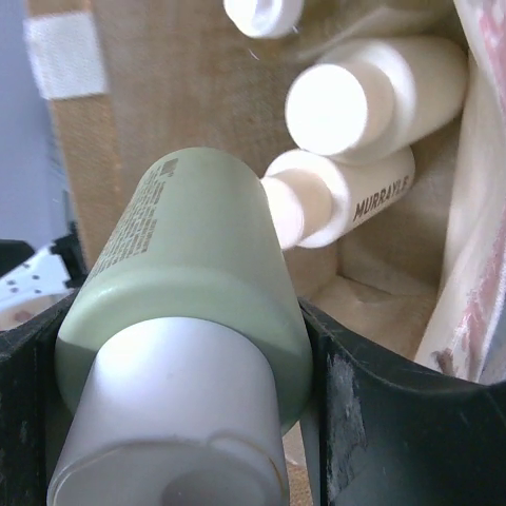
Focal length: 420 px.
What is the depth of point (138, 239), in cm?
11.5
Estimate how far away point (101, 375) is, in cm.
8.9
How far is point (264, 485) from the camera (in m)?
0.07
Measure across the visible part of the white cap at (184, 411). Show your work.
Actual size ≈ 4.3 cm
Edge pixels: (76, 411), (277, 411)
Apparent size = 277 - 76 = 201 px
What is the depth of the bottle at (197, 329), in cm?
10.2
